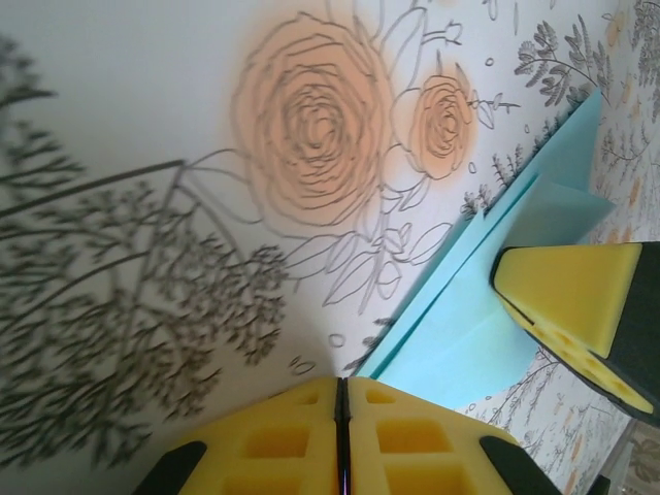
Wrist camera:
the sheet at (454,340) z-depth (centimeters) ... 13
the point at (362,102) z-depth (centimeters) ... 8
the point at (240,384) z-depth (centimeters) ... 8
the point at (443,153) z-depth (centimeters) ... 11
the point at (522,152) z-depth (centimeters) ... 14
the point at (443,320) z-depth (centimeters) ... 12
